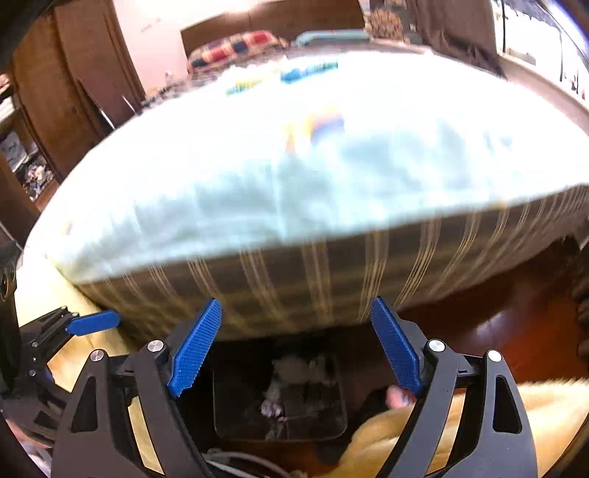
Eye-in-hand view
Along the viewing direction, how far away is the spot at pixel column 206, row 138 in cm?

The camera is 15.5 cm from the spot at pixel column 206, row 138.

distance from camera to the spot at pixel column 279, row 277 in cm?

Close to 14.6 cm.

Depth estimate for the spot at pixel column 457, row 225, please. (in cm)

I'd estimate 12.0 cm.

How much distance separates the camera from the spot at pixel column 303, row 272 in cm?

I'd estimate 14.3 cm.

